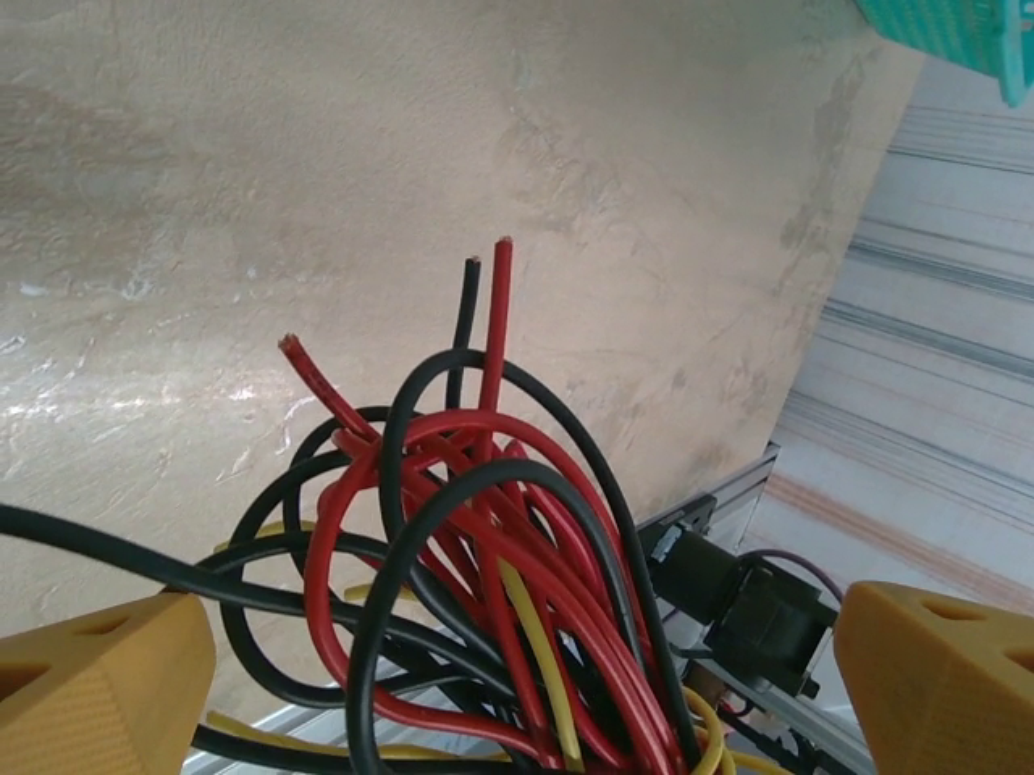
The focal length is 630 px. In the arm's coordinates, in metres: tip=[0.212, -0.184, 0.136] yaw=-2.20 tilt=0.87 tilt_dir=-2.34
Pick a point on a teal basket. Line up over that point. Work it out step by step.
Teal basket: at (963, 28)
Spot straight below the gripper: (155, 348)
Error right in the image ≈ 0.416 m
Error up in the image ≈ 0.060 m
Image right, in the arm's axes = (cos(yaw), sin(yaw)) = (cos(-2.20), sin(-2.20)) = (-0.589, -0.808)
Image up, in the arm's axes = (-sin(yaw), cos(yaw)) = (0.808, -0.589)
Move = error right × image right + error up × image up = 0.416 × (-0.589, -0.808) + 0.060 × (0.808, -0.589) = (-0.197, -0.371) m
New position = tip + move = (0.212, -0.184) + (-0.197, -0.371) = (0.015, -0.555) m
Distance to move = √((-0.197)² + (-0.371)²) = 0.420 m
Lined up before the move (within 0.02 m)? 0.420 ≥ 0.02, so no
